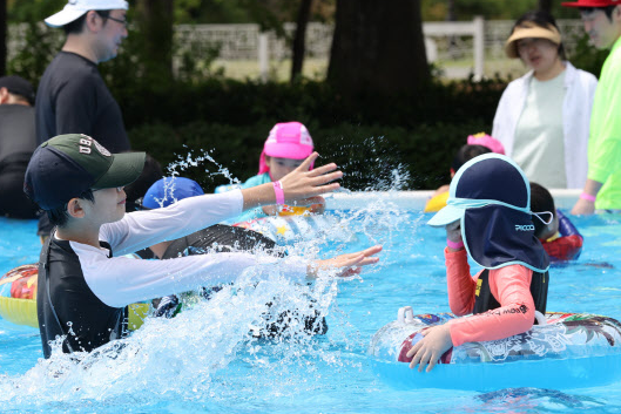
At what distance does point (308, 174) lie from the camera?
28.7 feet

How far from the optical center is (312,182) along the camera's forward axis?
869cm

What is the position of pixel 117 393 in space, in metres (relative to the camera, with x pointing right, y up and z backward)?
(-0.89, -0.86, -9.25)

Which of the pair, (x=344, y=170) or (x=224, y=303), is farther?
(x=344, y=170)

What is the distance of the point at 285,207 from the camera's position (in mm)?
13299

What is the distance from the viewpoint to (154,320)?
9.95 m

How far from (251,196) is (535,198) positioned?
4.50m

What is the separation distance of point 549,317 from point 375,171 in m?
3.81

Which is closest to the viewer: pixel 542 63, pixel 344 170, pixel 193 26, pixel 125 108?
pixel 344 170

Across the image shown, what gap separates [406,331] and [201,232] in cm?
221

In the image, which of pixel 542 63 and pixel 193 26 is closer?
pixel 542 63

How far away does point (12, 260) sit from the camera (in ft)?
53.6

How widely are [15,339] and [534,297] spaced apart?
13.4ft

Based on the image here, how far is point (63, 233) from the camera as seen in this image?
28.2ft

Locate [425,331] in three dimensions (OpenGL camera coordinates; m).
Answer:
(0.52, -0.57, -9.17)

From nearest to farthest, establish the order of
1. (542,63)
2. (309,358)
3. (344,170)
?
(309,358) < (344,170) < (542,63)

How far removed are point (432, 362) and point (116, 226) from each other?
157 cm

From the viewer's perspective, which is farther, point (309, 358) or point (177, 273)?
point (309, 358)

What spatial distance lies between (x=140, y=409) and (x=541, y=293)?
6.29 ft

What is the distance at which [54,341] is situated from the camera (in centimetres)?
880

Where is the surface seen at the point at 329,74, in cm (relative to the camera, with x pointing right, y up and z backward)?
(26, 186, -2825)

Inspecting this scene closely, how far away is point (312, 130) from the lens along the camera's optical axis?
2342 cm

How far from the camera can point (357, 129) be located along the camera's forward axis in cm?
2324
